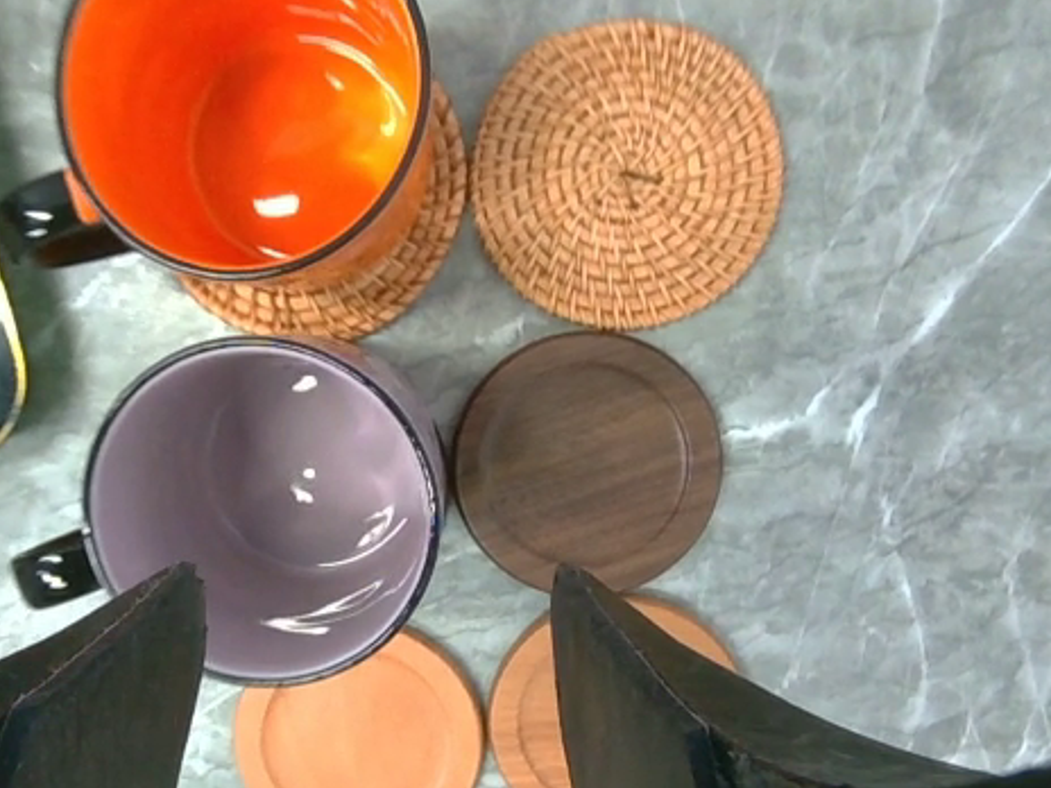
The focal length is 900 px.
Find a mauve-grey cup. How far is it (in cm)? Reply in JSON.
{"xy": [268, 503], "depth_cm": 30.3}
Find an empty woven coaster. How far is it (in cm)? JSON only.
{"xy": [628, 170], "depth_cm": 28.4}
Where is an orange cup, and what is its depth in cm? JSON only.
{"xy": [245, 98], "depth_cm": 27.9}
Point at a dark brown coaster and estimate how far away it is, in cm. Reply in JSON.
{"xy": [592, 458], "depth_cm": 29.8}
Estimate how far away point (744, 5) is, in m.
0.280
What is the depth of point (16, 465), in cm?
32.0
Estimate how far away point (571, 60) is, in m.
0.282
